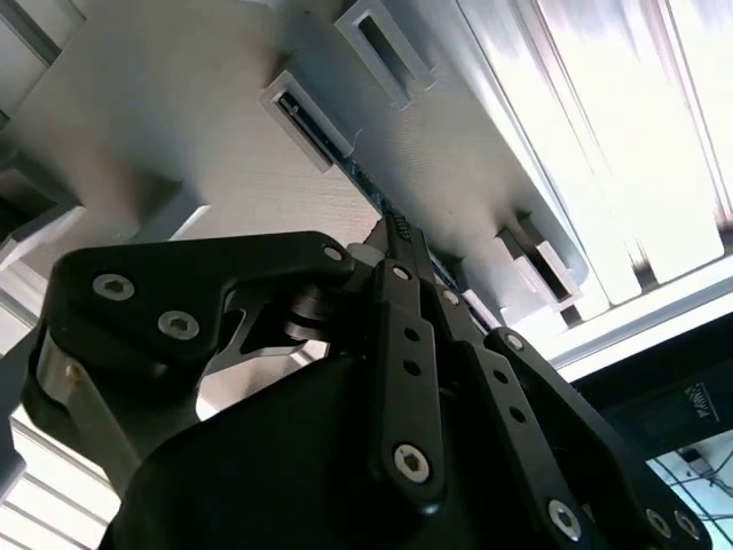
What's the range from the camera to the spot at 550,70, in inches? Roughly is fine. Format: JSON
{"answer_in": 7}
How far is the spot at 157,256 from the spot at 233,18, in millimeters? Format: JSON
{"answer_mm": 116}
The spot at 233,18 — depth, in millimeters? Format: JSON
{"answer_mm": 163}
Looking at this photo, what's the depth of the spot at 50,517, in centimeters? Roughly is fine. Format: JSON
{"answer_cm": 34}
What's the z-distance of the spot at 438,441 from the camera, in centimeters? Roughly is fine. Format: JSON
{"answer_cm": 7}
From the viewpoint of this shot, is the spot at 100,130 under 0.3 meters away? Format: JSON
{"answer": true}
